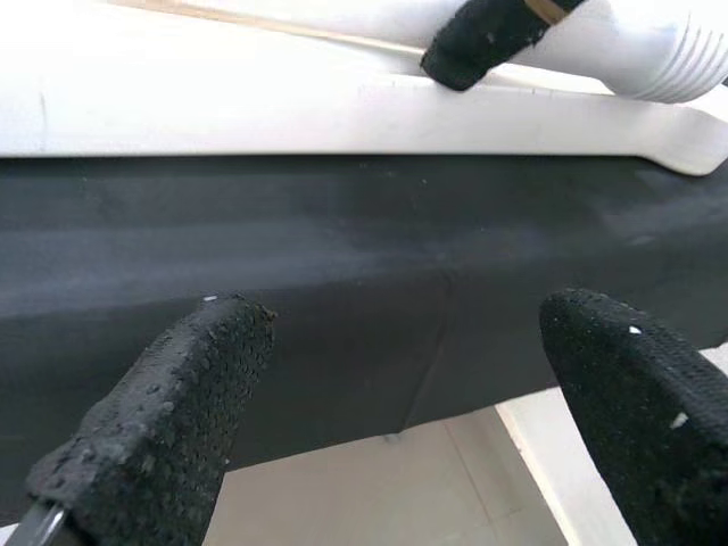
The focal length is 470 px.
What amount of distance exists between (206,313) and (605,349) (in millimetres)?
70

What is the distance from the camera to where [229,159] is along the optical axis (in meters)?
0.203

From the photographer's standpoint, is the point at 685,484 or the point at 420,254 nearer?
the point at 685,484

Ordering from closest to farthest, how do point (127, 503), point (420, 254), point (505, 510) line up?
point (127, 503), point (420, 254), point (505, 510)

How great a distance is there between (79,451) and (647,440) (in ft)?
0.248

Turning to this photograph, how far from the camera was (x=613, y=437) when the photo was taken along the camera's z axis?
0.075 m

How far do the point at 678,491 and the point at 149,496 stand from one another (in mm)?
68

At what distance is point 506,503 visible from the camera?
78.8 cm

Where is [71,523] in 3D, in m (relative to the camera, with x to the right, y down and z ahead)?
(-0.032, 0.027, 0.051)

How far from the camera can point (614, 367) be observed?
75 millimetres

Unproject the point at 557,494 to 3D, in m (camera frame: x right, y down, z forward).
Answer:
(0.299, 0.348, 0.736)

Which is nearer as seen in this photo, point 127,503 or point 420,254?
point 127,503

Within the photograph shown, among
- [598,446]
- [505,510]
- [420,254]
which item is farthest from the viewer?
[505,510]

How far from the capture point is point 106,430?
56 millimetres

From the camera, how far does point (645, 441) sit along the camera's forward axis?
0.223 ft

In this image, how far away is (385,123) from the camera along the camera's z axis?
21.7cm

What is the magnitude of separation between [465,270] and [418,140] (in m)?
0.070

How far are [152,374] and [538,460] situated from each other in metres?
0.825

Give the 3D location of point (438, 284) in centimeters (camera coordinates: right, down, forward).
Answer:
(3.1, 0.5, 20.6)

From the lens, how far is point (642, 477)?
2.67 inches

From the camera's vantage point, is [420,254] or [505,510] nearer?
[420,254]

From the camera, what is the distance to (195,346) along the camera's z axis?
0.232ft

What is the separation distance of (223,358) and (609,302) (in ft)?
0.231
